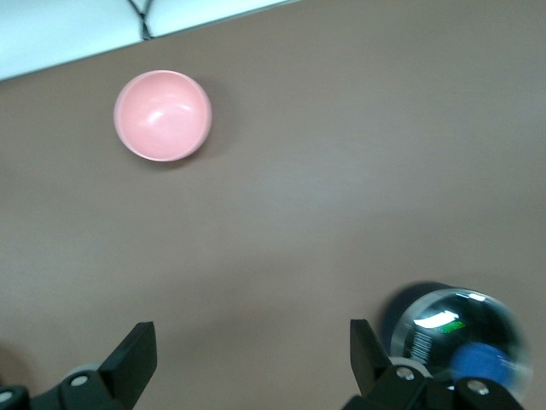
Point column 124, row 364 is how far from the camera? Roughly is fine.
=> 118 mm
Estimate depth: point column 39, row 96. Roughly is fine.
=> 534 mm
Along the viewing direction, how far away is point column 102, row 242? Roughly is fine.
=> 522 mm
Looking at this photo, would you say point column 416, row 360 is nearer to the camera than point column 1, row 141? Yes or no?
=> Yes
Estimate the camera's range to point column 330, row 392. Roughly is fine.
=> 507 mm
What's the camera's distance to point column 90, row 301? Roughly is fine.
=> 517 mm
